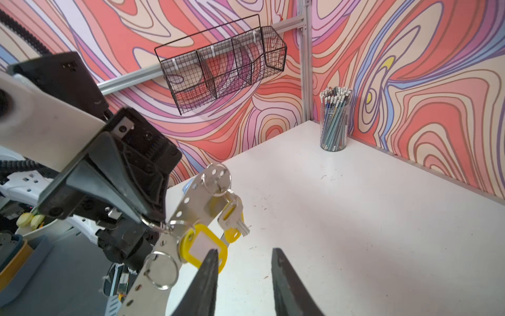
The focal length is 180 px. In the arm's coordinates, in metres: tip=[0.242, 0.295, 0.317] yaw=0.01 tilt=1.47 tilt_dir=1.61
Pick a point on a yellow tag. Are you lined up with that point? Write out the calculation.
Yellow tag: pixel (200, 240)
Where the gripper would land if it went straight down: below the picture
Error right in the picture: about -0.032 m
Error up in the picture: about 0.022 m
Picture right, in the arm's axes = (cos(yaw), sin(yaw)) = (cos(0.01), sin(0.01)) = (1.000, 0.010)
Picture up, in the arm's axes = (-sin(yaw), cos(yaw)) = (-0.010, 1.000)
Move = error right * picture right + error up * picture up = -0.032 * (1.000, 0.010) + 0.022 * (-0.010, 1.000) = (-0.032, 0.022) m
Goal = tip + move = (0.242, 0.295) + (-0.032, 0.022) = (0.210, 0.317) m
Length of the move = sqrt((-0.032)^2 + 0.022^2) = 0.039 m
Lined up (within 0.02 m)? 0.039 >= 0.02, so no
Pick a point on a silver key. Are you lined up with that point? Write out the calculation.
Silver key: pixel (232, 211)
Where the gripper would land if it went straight down: below the picture
Error right in the picture: about -0.008 m
Error up in the picture: about 0.037 m
Picture right, in the arm's axes = (cos(yaw), sin(yaw)) = (cos(0.01), sin(0.01)) = (1.000, 0.010)
Picture up, in the arm's axes = (-sin(yaw), cos(yaw)) = (-0.010, 1.000)
Move = error right * picture right + error up * picture up = -0.008 * (1.000, 0.010) + 0.037 * (-0.010, 1.000) = (-0.008, 0.037) m
Goal = tip + move = (0.242, 0.295) + (-0.008, 0.037) = (0.234, 0.332) m
Length of the move = sqrt((-0.008)^2 + 0.037^2) = 0.038 m
Lined up (within 0.02 m)? 0.038 >= 0.02, so no
